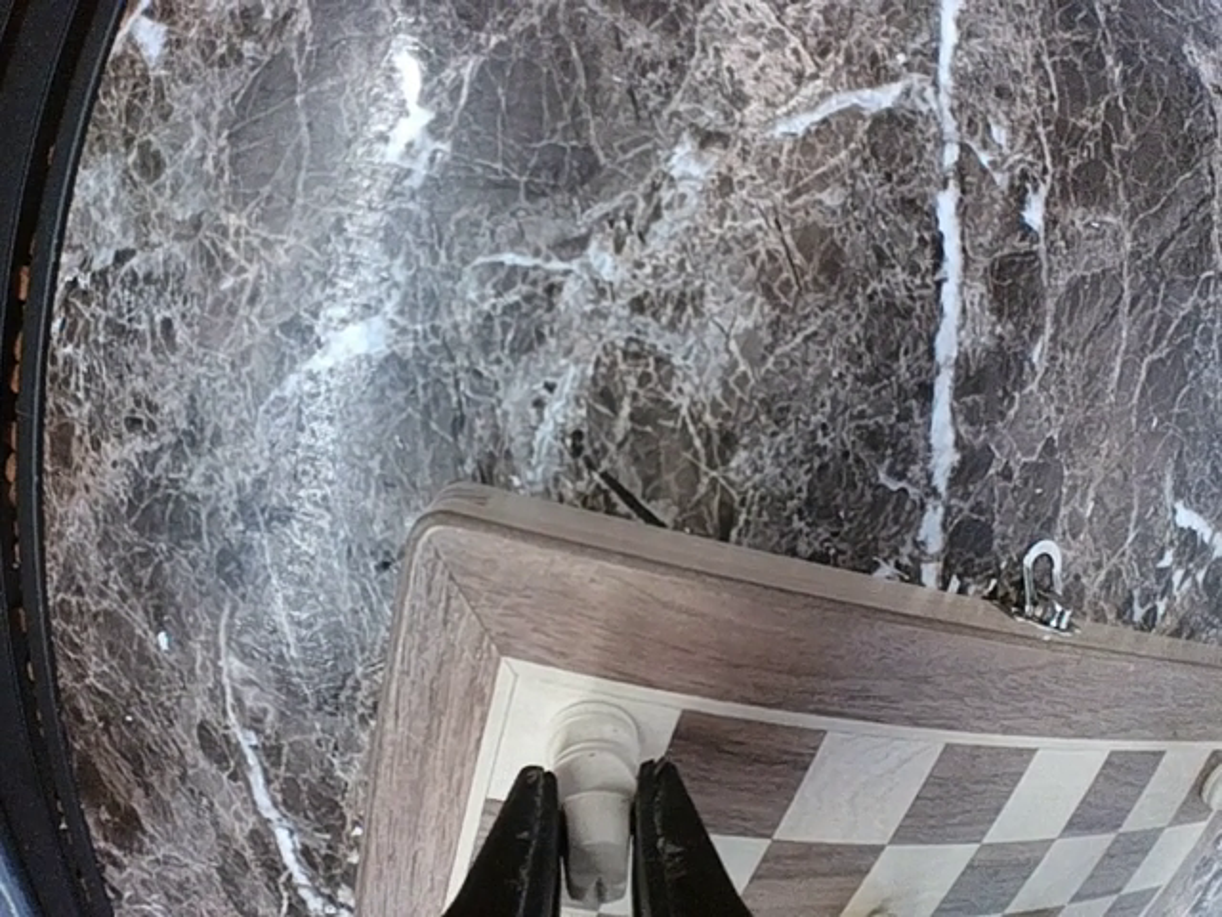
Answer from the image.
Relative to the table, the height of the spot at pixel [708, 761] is 2.5 centimetres.
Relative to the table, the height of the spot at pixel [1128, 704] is 2.5 centimetres.
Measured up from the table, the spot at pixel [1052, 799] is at 2.5 centimetres.
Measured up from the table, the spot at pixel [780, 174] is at 0.0 centimetres.
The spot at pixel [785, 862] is 2.5 centimetres above the table.
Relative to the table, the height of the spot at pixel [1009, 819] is 2.5 centimetres.
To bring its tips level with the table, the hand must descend 4.4 centimetres.
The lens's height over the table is 12.5 centimetres.
